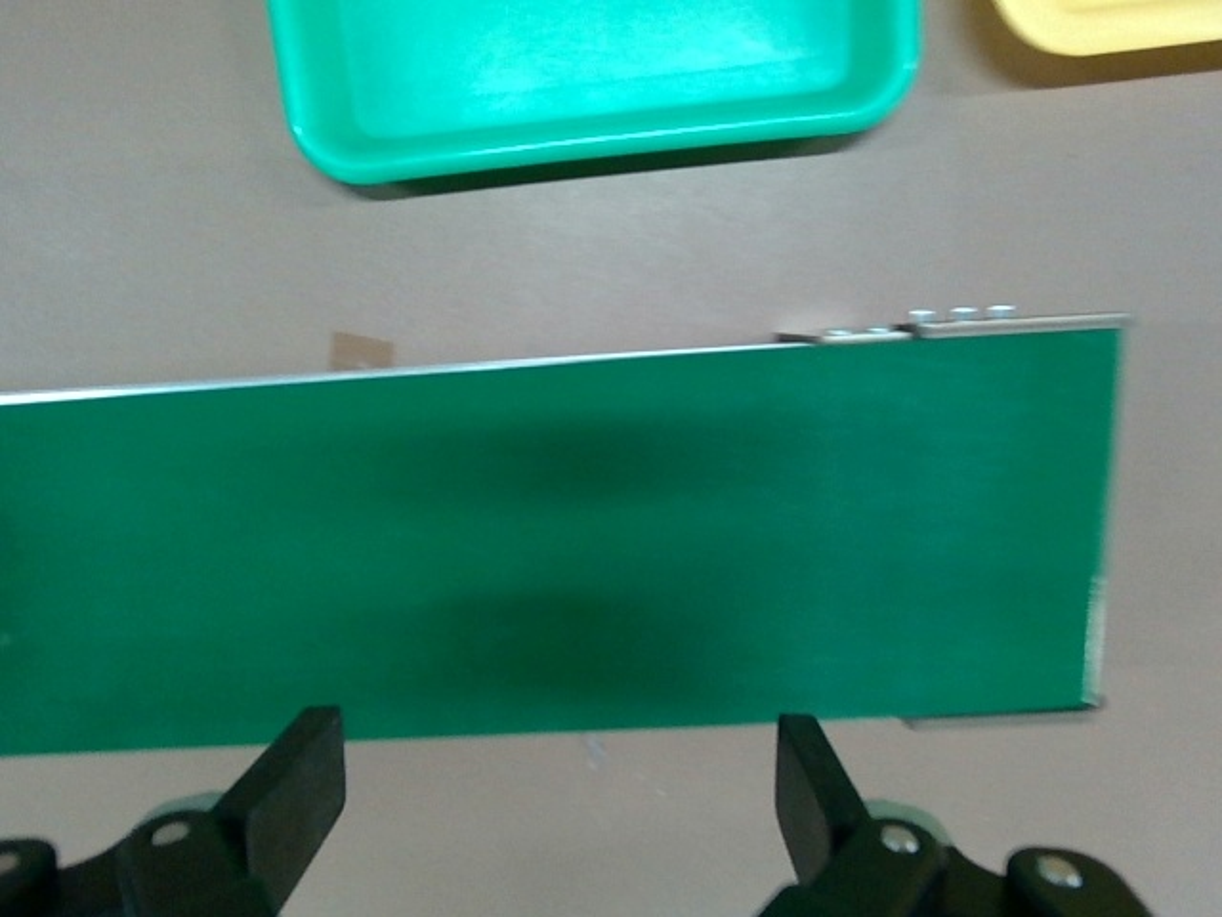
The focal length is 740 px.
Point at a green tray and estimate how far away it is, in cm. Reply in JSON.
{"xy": [401, 86], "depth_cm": 31.4}
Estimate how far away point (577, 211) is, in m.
0.324
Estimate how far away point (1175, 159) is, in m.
0.312
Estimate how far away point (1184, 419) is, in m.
0.336
